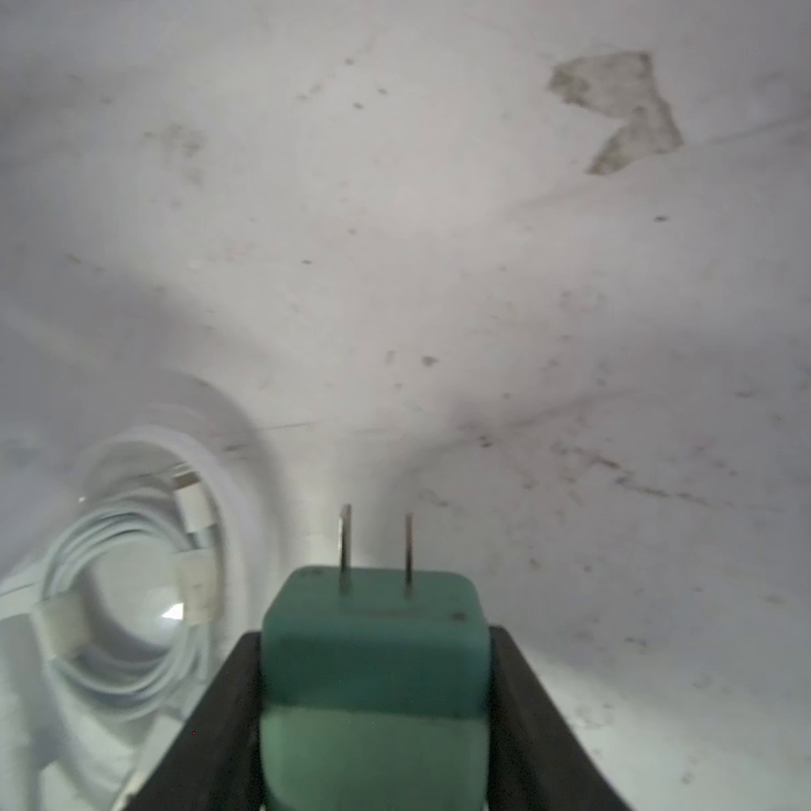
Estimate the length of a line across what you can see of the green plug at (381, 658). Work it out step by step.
True span ~ 4.0 cm
Opposite edges: (261, 658), (489, 658)
Span in pixels = 489 - 261 = 228 px
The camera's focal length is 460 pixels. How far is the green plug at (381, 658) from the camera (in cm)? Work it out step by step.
Depth = focal length * true span / span in pixels = 460 * 4.0 / 228 = 8.1 cm
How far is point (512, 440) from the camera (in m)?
0.117
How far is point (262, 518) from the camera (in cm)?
13.4
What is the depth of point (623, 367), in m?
0.111
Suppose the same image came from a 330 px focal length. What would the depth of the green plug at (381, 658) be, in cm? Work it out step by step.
Depth = focal length * true span / span in pixels = 330 * 4.0 / 228 = 5.8 cm
